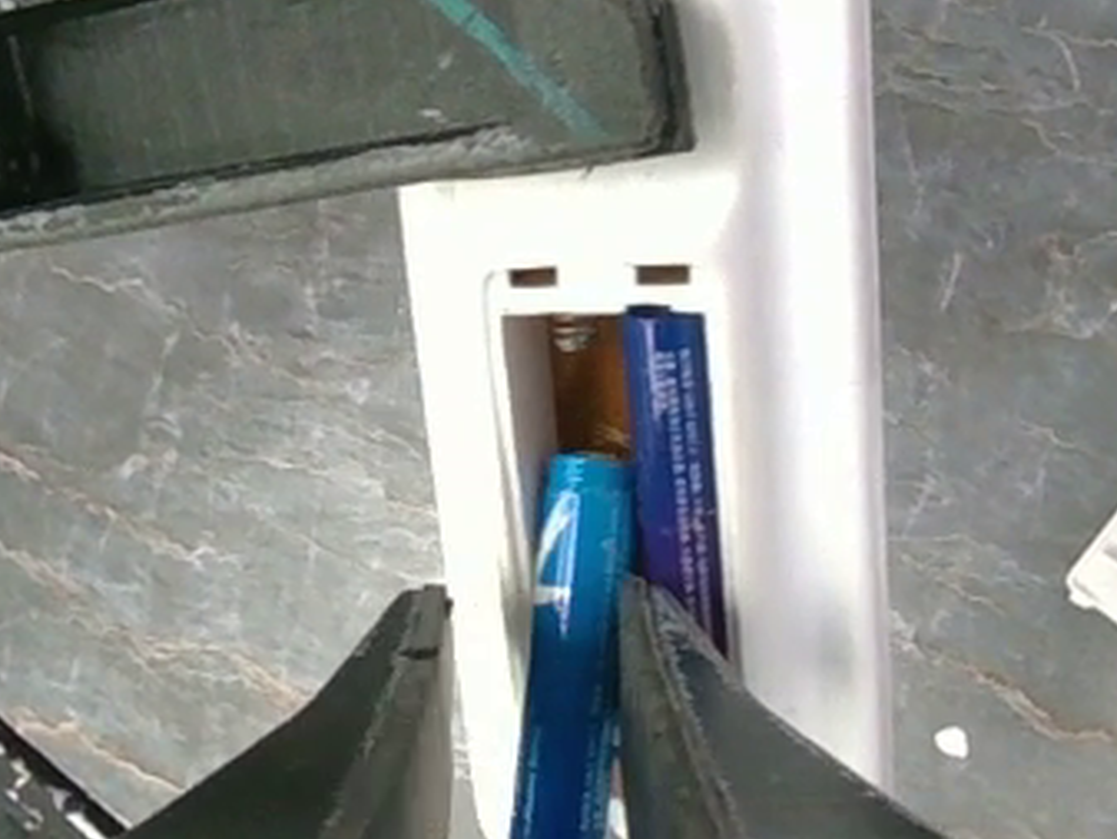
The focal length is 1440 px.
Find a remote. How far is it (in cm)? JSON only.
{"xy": [800, 150], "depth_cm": 13.2}
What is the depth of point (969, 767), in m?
0.32
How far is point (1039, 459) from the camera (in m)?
0.31
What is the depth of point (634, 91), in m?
0.12
